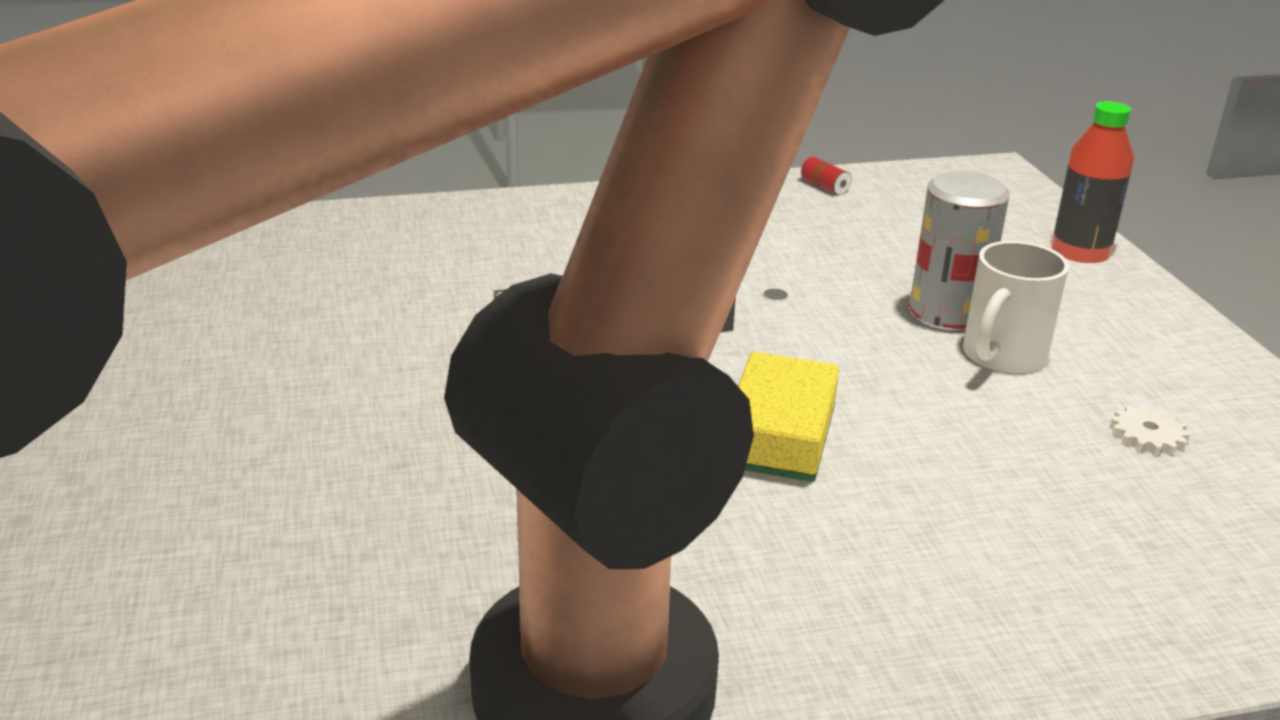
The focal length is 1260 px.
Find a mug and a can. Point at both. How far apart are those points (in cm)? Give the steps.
Mug: pixel (1015, 306), depth: about 98.2 cm
Can: pixel (954, 245), depth: about 102.4 cm
Gap in the image plane: about 6.3 cm
Depth gap = 102.4 - 98.2 = 4.2 cm
Total distance = sqrt(gap in the image plane^2 + depth gap^2) = sqrt(6.3^2 + 4.2^2) = 7.6 cm
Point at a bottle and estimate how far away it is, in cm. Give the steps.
Location: (1095, 187)
Edge pixels: (1077, 261), (1115, 102)
Apparent size = sqrt((1115 - 1077)^2 + (261 - 102)^2) = 163 px
Real size: about 14.9 cm
Depth = focal length * real size / apparent size = 1260 * 14.9 / 163 = 115.2 cm
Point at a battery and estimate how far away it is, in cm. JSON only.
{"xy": [826, 175], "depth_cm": 130.1}
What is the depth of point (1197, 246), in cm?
278.2
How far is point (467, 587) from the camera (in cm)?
77.8
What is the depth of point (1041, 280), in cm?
96.9
